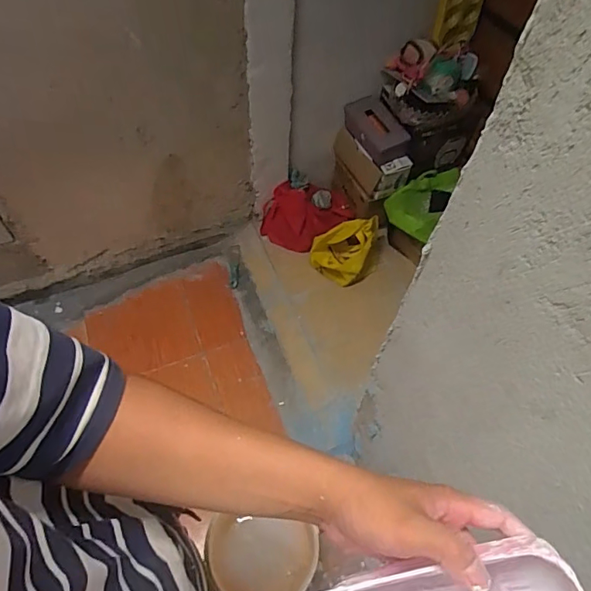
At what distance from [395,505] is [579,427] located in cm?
29.7

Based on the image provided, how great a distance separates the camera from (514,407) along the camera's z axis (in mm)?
616

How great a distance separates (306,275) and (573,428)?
1.206m

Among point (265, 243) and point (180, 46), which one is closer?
point (180, 46)

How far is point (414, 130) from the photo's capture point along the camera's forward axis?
1448 millimetres

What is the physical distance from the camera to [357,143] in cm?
157.6

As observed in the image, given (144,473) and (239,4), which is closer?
(144,473)

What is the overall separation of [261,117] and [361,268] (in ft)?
1.994

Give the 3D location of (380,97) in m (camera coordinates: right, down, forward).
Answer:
(0.297, -0.698, 1.568)

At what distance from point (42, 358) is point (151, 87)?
117.6 centimetres

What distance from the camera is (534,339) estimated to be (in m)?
0.534

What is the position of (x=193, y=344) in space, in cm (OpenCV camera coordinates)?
(-34.9, 16.2, 164.4)

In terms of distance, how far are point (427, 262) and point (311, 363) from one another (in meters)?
0.887

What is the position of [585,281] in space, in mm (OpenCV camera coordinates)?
(278, -15, 438)

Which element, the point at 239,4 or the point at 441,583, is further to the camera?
the point at 239,4

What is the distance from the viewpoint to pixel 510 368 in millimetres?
592

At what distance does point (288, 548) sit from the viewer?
78.4 cm

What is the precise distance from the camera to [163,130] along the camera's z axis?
1.419 metres

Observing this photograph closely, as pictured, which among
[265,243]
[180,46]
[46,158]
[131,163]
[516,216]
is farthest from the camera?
[265,243]

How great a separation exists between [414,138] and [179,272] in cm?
95.9

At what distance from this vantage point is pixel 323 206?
174.0cm

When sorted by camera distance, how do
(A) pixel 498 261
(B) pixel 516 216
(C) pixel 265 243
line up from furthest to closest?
(C) pixel 265 243 > (A) pixel 498 261 > (B) pixel 516 216

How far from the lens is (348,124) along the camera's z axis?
1582 millimetres
